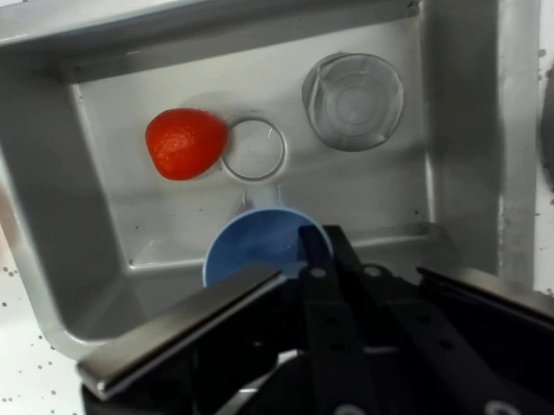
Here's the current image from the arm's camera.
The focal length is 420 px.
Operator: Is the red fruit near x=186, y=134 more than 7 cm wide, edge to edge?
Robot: No.
